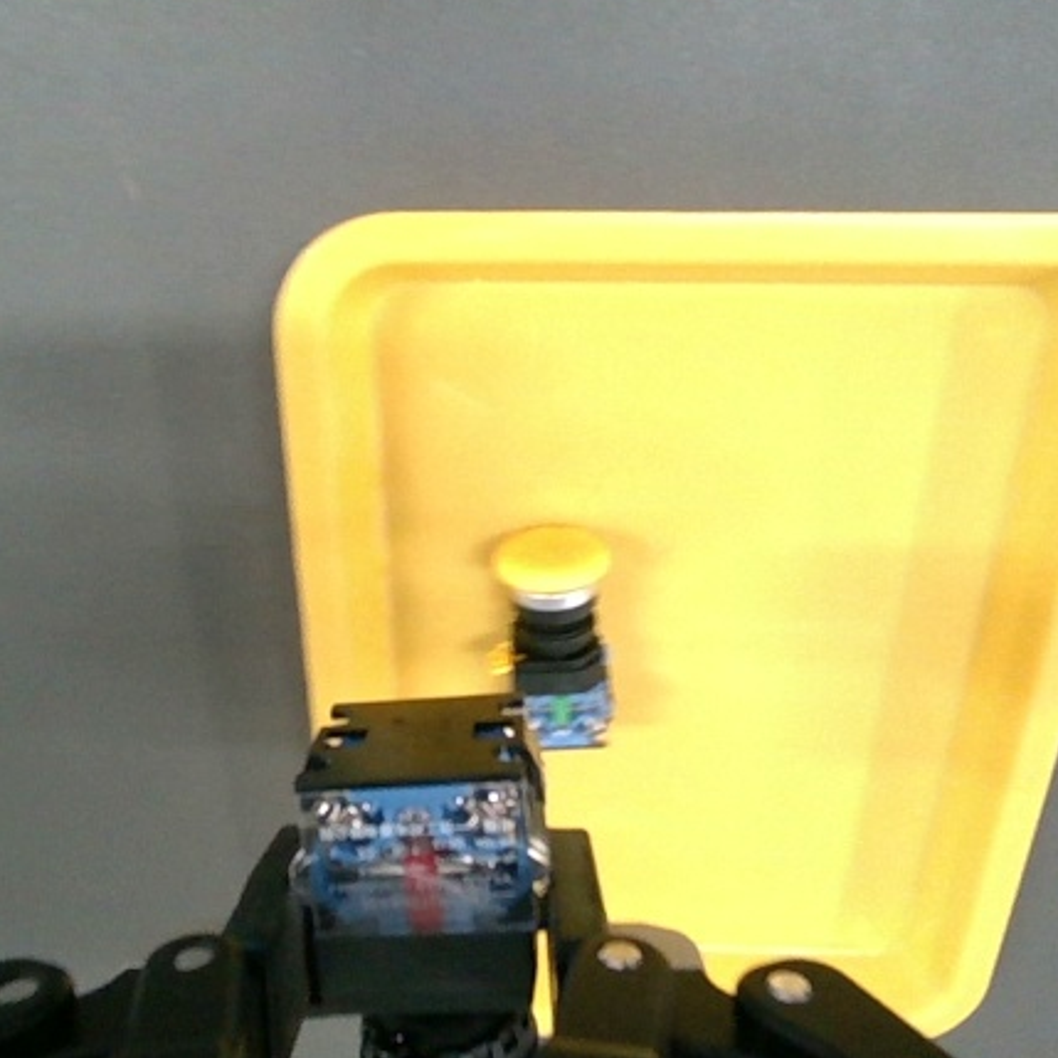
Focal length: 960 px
the yellow cap at column 553, row 565 → the yellow tray at column 849, row 437 length:
11 cm
the yellow cap at column 553, row 565 width:
4 cm
